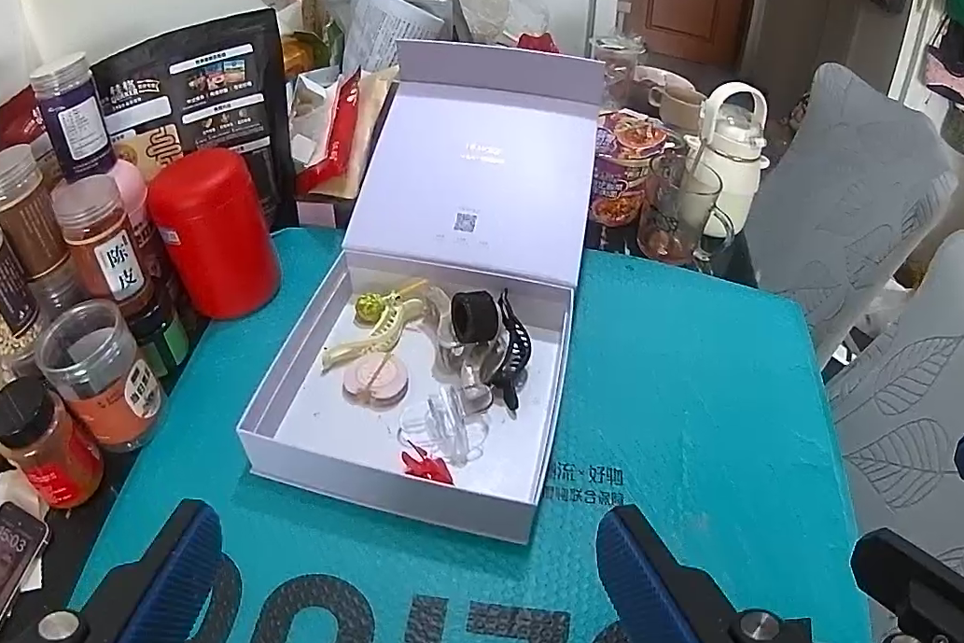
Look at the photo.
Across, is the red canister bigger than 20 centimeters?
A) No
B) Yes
A
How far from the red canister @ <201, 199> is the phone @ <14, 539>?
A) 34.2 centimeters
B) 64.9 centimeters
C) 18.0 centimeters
A
